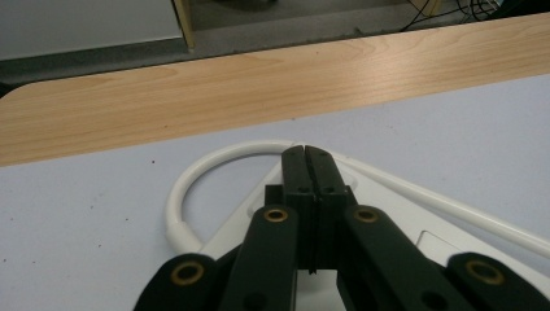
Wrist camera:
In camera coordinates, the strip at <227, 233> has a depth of 100 millimeters.
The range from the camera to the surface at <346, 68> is 230 millimeters.
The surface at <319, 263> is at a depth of 78 millimeters.
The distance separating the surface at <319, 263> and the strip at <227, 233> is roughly 37 millimeters.
